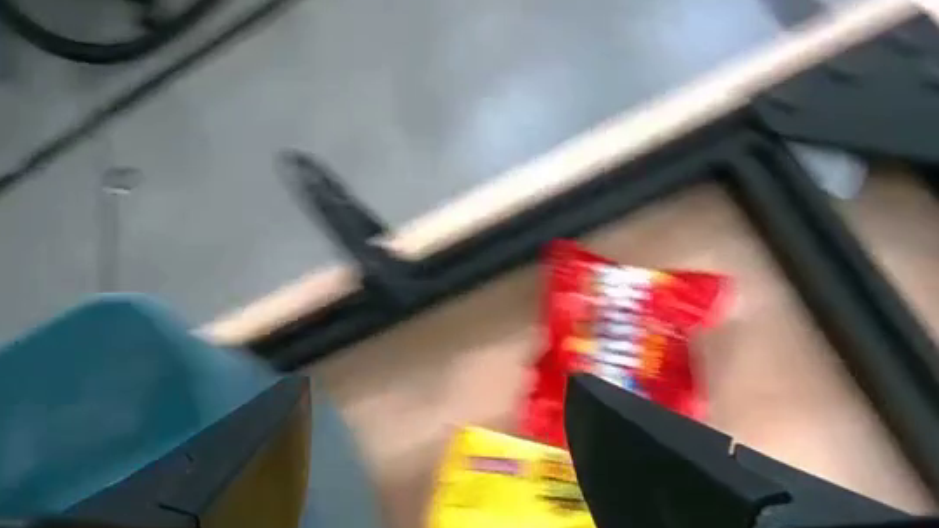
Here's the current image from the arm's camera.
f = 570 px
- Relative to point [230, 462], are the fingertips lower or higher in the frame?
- Higher
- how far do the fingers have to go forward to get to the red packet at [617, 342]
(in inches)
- 4.0 in
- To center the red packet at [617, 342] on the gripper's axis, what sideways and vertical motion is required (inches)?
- Right 3.0 in; down 1.4 in
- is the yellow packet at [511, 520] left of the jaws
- No
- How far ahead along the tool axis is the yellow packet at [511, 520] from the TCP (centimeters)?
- 6.0 cm
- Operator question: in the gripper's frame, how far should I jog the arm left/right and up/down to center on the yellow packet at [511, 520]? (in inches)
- Right 1.2 in; down 3.3 in
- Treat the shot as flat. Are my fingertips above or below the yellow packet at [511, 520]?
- Above
